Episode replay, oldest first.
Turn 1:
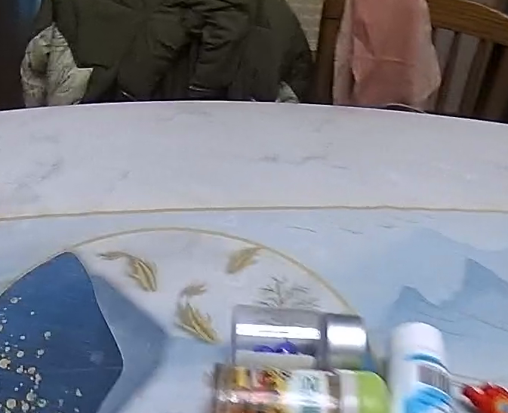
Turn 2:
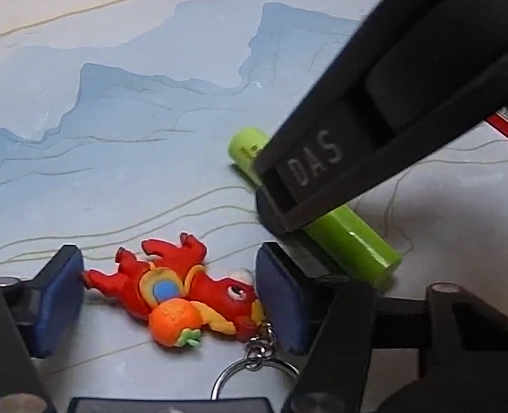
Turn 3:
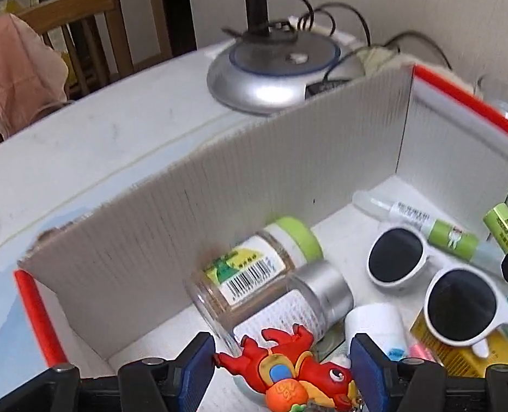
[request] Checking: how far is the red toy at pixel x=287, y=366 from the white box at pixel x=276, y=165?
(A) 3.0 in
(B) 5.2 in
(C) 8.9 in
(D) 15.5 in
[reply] (B)
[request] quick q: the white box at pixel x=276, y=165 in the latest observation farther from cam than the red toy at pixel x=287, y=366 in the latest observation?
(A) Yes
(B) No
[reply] (A)
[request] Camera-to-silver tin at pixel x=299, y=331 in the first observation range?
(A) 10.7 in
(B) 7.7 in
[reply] (A)
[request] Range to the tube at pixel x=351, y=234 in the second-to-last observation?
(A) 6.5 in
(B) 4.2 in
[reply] (A)
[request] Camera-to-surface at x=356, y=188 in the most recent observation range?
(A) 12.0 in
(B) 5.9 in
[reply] (A)
